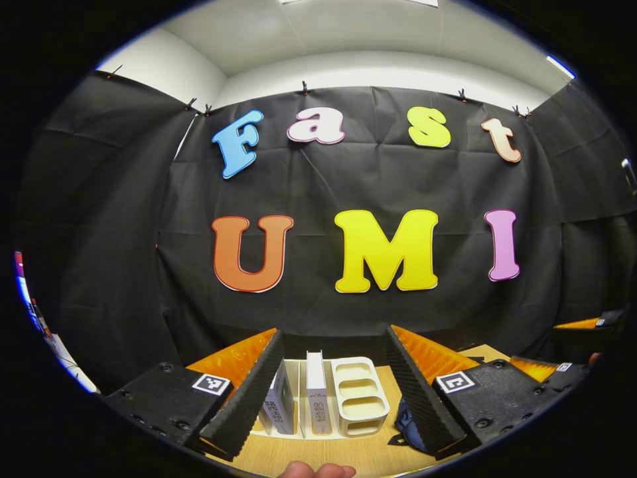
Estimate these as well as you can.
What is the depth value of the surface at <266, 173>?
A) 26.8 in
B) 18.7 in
A) 26.8 in
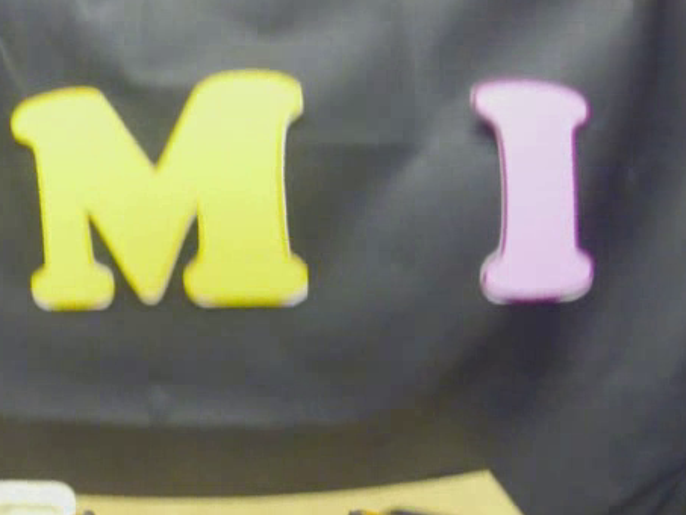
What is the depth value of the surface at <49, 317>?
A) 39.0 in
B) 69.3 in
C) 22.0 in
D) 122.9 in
C) 22.0 in
